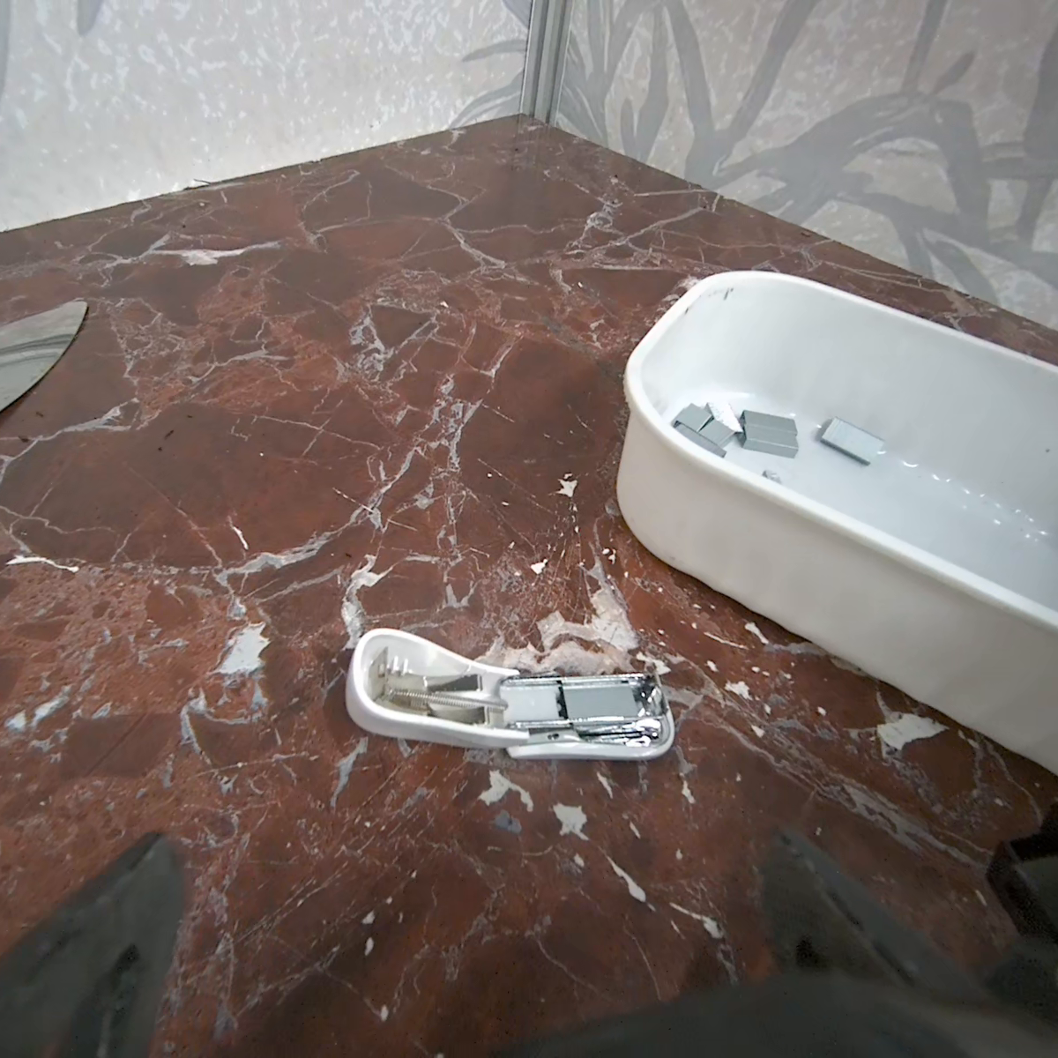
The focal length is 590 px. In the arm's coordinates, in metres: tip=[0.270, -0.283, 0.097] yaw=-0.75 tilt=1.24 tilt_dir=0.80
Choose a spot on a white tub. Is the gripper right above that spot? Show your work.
White tub: pixel (664, 494)
Spot straight below the gripper: (442, 982)
Offset right in the image ~ 0.079 m
Offset up in the image ~ 0.138 m
Image right, in the arm's axes = (cos(yaw), sin(yaw)) = (cos(-0.75), sin(-0.75)) = (0.732, -0.682)
Image up, in the arm's axes = (-sin(yaw), cos(yaw)) = (0.682, 0.732)
Move = offset right * image right + offset up * image up = 0.079 * (0.732, -0.682) + 0.138 * (0.682, 0.732) = (0.152, 0.047) m
Goal = tip + move = (0.270, -0.283) + (0.152, 0.047) = (0.422, -0.236) m
Length of the move = sqrt(0.152**2 + 0.047**2) = 0.159 m
Lined up (within 0.02 m)? 0.159 >= 0.02, so no
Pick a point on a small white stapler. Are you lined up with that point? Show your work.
Small white stapler: pixel (512, 701)
Spot straight below the gripper: (442, 982)
Offset right in the image ~ 0.021 m
Offset up in the image ~ 0.069 m
Image right, in the arm's axes = (cos(yaw), sin(yaw)) = (cos(-0.75), sin(-0.75)) = (0.732, -0.682)
Image up, in the arm's axes = (-sin(yaw), cos(yaw)) = (0.682, 0.732)
Move = offset right * image right + offset up * image up = 0.021 * (0.732, -0.682) + 0.069 * (0.682, 0.732) = (0.062, 0.036) m
Goal = tip + move = (0.270, -0.283) + (0.062, 0.036) = (0.332, -0.247) m
Length of the move = sqrt(0.062**2 + 0.036**2) = 0.072 m
Lined up (within 0.02 m)? 0.072 >= 0.02, so no
